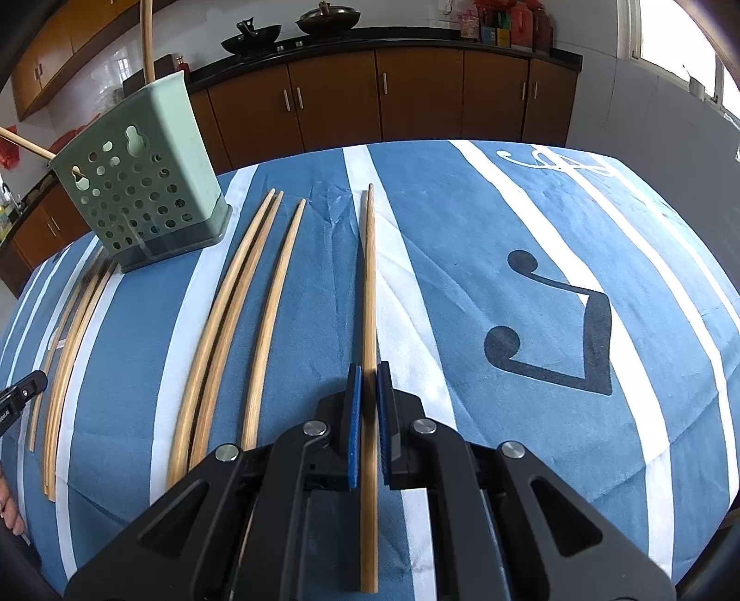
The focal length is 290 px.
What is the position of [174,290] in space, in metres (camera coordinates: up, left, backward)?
(0.008, 0.148, -0.181)

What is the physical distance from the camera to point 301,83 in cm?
94.9

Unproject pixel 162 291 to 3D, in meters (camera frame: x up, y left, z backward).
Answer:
(0.007, 0.163, -0.182)

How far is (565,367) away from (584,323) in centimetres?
3.7

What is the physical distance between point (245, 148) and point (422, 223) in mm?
1313

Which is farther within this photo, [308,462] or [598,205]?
[598,205]

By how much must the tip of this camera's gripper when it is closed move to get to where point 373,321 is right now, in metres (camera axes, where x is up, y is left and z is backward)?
(0.026, -0.001, -0.017)

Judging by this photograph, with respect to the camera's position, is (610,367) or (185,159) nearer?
(610,367)

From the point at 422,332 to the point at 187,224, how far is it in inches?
7.72

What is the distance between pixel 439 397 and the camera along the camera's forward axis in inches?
4.80

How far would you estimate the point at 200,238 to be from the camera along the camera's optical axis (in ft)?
0.671

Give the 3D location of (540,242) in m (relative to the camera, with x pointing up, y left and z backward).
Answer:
(0.043, -0.127, -0.182)

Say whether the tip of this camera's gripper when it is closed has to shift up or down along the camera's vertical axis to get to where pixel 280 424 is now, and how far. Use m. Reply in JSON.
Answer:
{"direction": "down", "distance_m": 0.021}

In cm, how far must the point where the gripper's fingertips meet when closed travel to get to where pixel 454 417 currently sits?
4.2

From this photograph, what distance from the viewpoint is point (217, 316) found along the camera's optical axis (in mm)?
155

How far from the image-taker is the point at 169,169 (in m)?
0.150

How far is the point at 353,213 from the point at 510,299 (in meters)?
0.132

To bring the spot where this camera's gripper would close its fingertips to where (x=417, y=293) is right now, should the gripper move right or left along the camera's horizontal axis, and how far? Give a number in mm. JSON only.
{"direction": "right", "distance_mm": 26}

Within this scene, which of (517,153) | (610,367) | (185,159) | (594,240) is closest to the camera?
(610,367)

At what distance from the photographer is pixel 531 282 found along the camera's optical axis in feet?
0.523

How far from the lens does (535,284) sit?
159 millimetres

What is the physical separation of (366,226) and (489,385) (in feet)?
0.450

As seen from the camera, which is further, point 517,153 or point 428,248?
point 517,153

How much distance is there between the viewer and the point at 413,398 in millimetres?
92

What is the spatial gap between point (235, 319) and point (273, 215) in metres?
0.103

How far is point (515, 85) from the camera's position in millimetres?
995

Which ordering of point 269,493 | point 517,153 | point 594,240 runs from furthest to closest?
point 517,153 > point 594,240 > point 269,493
